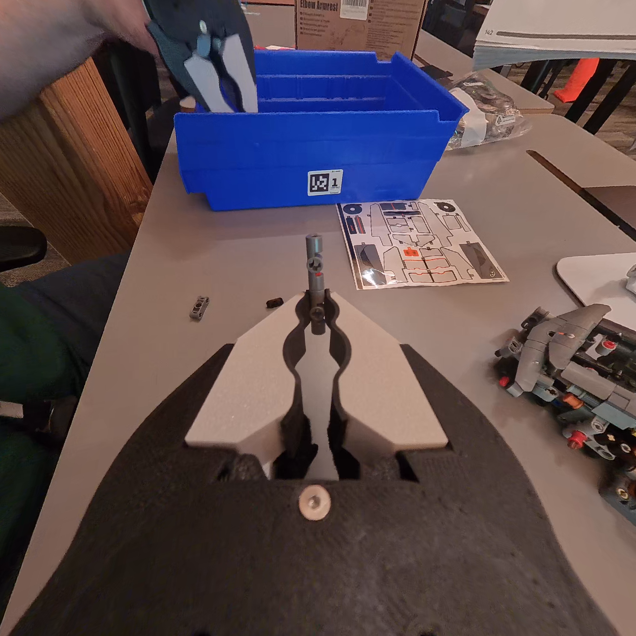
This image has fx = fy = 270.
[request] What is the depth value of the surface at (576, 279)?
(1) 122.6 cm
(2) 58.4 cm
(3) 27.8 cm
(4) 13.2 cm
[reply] (3) 27.8 cm
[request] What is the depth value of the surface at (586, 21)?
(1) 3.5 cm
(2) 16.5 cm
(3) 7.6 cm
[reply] (2) 16.5 cm
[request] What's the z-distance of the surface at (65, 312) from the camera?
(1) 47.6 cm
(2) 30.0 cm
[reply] (2) 30.0 cm
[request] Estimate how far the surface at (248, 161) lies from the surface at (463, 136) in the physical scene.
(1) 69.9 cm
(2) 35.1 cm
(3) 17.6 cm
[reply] (2) 35.1 cm
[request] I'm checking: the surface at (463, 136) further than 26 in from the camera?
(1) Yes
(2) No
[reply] (2) No
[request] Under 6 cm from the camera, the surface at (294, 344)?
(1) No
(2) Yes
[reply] (1) No
